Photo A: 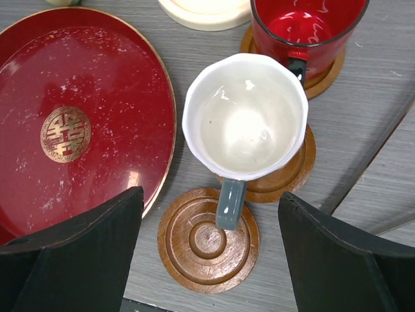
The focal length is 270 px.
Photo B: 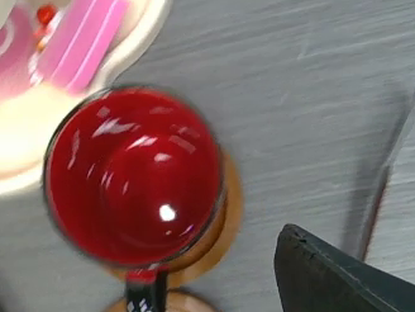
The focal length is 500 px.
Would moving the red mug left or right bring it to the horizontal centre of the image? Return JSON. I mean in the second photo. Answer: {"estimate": "right"}
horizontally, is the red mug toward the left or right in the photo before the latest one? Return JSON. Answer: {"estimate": "right"}
